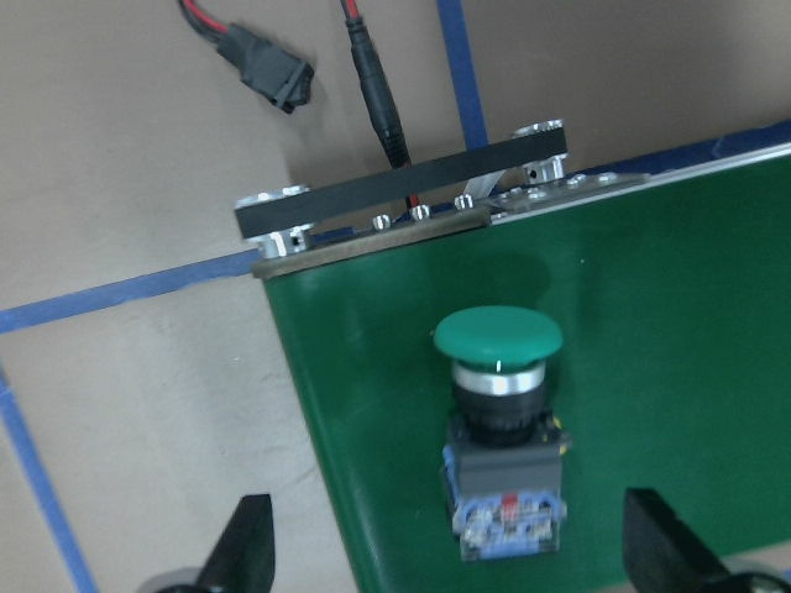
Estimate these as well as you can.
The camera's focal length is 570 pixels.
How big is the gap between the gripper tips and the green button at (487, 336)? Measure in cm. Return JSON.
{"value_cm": 5.3}
